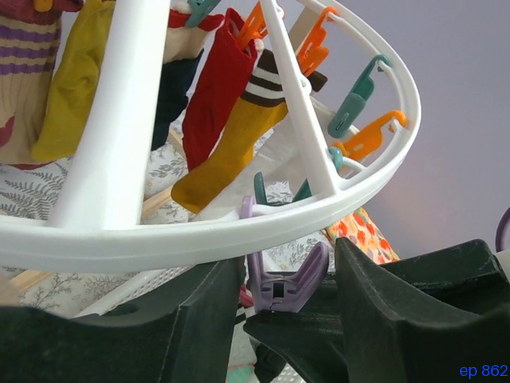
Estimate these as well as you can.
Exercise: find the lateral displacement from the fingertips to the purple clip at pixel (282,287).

About 0.3 cm to the left.

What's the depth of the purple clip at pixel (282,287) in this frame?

I'd estimate 15.3 cm.

